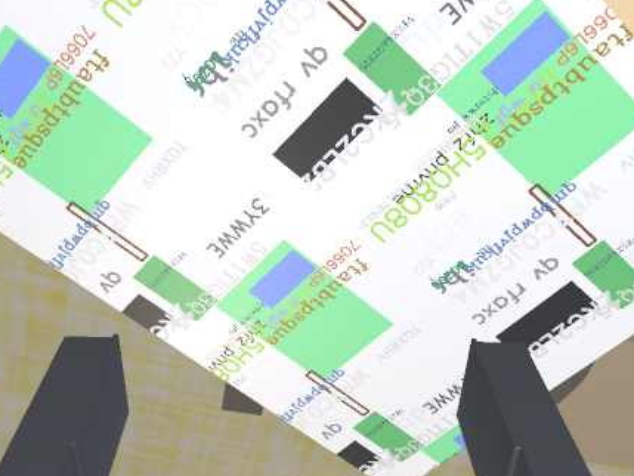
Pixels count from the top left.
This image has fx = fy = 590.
> From where this photo was taken, how far away is the surface at <206, 348>?
Approximately 26.1cm.
> i need the depth for the surface at <192, 314>
Approximately 25.1cm.
> The surface at <611, 114> is less than 30cm from camera, true?
Yes.
> Depth reading at the surface at <237, 314>?
Approximately 25.1cm.
> Which of these is closer to the viewer: the surface at <621, 358> or the surface at <170, 39>?
The surface at <170, 39>.
> Depth reading at the surface at <127, 105>?
Approximately 20.3cm.
